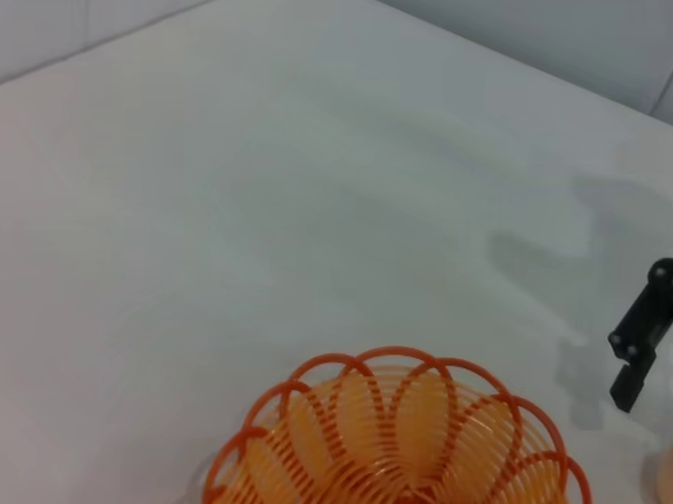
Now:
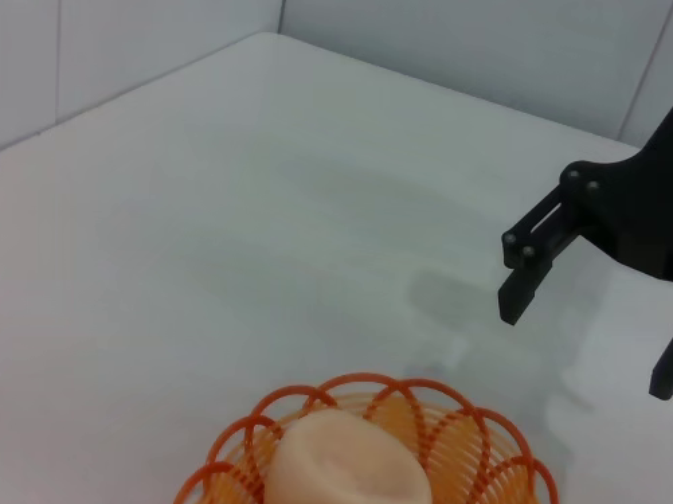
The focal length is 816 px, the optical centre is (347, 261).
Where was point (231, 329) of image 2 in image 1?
[255, 283]
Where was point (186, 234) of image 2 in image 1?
[211, 179]
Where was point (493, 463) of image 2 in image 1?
[523, 453]
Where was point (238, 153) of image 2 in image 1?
[267, 97]
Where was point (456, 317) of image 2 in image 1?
[481, 289]
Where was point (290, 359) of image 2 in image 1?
[313, 319]
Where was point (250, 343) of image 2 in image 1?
[273, 299]
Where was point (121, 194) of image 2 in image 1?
[147, 130]
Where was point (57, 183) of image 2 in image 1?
[81, 113]
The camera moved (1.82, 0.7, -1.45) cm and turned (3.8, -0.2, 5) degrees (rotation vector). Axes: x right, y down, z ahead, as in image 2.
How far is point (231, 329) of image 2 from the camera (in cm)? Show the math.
Match in image 1: (255, 283)
Lens distortion: small
Corrected for the turn = (255, 283) rotated by (-3.8, 0.2, -5) degrees = (262, 345)
Parallax in x = 262 - 231 = 31 px
Pixels from centre = 262 - 347 = -85 px
Depth = (focal length * move right - pixels from centre * move ahead) / parallax = (816 * 1.82 - (-85) * (-1.45)) / 31 = (1485.12 - 123.25) / 31 = 1361.87 / 31 = 43.9 cm
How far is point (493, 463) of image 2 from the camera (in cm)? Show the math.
Match in image 1: (523, 453)
Lens distortion: small
Corrected for the turn = (523, 453) rotated by (-3.8, 0.2, -5) degrees = (548, 495)
Parallax in x = 548 - 493 = 55 px
Pixels from centre = 548 - 347 = 201 px
Depth = (focal length * move right - pixels from centre * move ahead) / parallax = (816 * 1.82 - 201 * (-1.45)) / 55 = (1485.12 - (-291.45)) / 55 = 1776.57 / 55 = 32.3 cm
